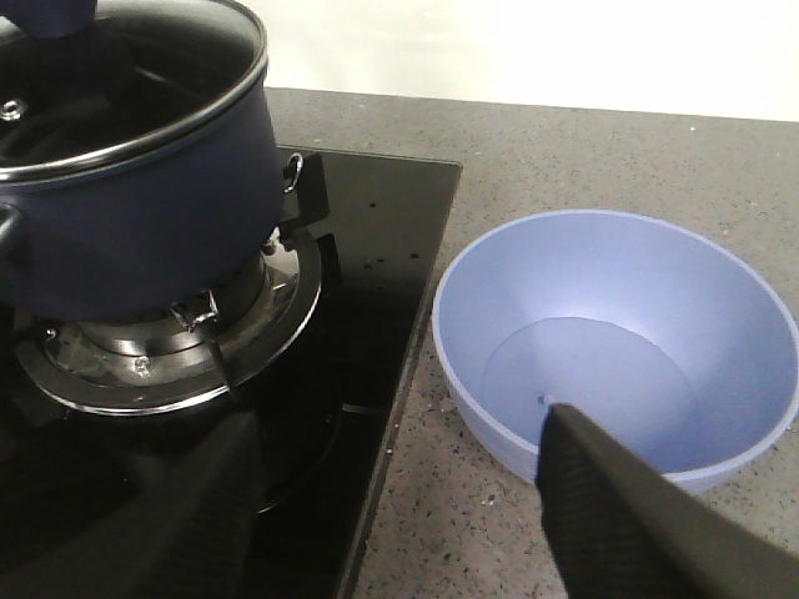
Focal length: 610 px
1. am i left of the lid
No
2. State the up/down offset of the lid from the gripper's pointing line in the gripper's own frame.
Up 5.5 centimeters
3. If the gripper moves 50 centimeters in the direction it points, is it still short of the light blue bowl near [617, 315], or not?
No
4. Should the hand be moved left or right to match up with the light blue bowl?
Right
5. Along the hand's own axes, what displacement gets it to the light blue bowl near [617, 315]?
Right 11.8 centimeters, down 6.1 centimeters, forward 20.7 centimeters
